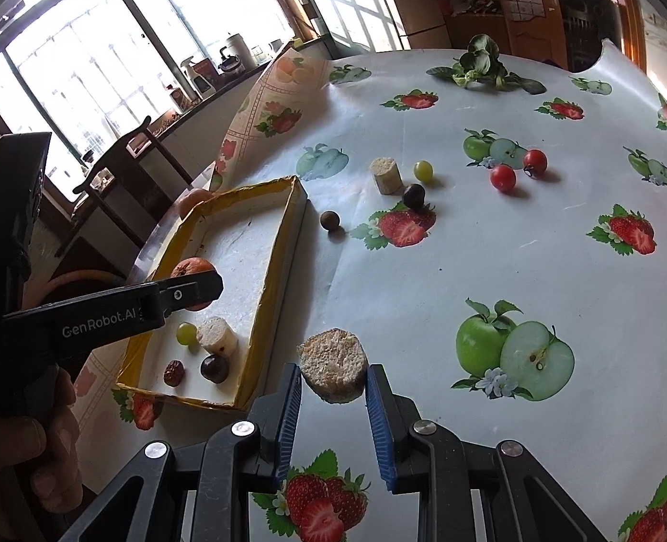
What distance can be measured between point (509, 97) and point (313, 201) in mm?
373

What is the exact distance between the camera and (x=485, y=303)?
207mm

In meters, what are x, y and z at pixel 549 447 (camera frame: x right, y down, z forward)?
(0.135, 0.104, 0.120)

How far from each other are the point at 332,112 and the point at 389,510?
550 mm

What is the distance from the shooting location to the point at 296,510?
156mm

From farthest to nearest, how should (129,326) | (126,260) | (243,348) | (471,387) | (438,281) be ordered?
(126,260), (243,348), (438,281), (471,387), (129,326)

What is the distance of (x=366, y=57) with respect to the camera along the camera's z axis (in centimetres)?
51.7

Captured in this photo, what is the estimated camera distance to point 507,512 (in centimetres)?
4.2

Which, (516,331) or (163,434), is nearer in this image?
(516,331)

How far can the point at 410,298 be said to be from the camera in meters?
0.239

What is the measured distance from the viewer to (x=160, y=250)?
0.575m

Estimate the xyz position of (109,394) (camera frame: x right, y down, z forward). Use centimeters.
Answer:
(-29.2, 15.2, 27.5)

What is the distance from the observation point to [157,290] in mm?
106

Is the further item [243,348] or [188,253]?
[188,253]

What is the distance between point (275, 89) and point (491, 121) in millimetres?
420

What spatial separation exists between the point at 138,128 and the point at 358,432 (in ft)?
4.550

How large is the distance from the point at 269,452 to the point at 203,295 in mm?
120

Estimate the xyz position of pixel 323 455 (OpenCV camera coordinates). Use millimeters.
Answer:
(-7, 128, 177)

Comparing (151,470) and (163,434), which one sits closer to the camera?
(151,470)

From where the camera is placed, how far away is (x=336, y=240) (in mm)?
320

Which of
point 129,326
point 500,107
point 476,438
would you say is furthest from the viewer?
point 500,107

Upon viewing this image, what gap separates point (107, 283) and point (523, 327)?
1471 millimetres

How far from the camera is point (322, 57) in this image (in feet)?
4.980
